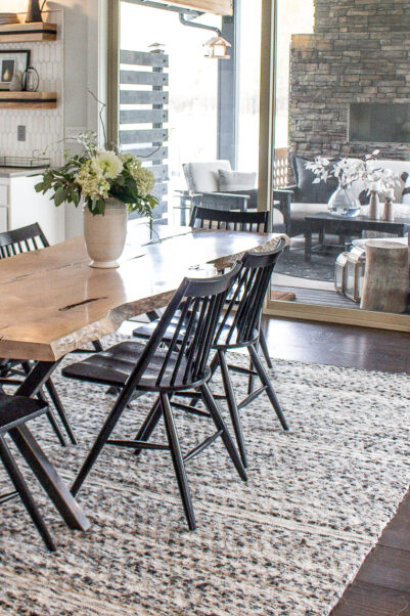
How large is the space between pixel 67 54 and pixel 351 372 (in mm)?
3102

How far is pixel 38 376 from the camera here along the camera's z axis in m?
2.90

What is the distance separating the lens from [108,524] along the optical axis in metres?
2.88

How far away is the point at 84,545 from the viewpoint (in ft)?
9.02

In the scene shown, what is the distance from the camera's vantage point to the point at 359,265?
554cm

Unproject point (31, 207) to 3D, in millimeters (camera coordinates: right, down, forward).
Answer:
(-1192, -689, 5881)

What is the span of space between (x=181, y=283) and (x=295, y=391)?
1.68 metres

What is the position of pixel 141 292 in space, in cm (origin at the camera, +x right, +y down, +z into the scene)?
(-23, -6, 309)

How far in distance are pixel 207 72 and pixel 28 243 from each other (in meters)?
2.34

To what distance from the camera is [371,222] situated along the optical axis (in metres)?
5.44

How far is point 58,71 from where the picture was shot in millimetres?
6063

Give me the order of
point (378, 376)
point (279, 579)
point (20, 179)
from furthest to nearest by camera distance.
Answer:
point (20, 179)
point (378, 376)
point (279, 579)

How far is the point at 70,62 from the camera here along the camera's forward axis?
19.7ft

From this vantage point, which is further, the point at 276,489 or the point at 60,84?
the point at 60,84

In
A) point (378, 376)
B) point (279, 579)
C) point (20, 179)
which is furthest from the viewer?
point (20, 179)

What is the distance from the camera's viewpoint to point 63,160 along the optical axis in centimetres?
618

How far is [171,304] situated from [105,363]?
55 cm

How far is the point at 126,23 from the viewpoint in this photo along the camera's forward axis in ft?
19.3

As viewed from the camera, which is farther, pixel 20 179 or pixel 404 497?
pixel 20 179

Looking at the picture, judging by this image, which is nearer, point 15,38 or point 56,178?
point 56,178

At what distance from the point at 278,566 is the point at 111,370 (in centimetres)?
86

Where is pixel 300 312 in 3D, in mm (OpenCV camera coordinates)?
(616, 25, 5716)

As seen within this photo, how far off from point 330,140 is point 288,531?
314 centimetres
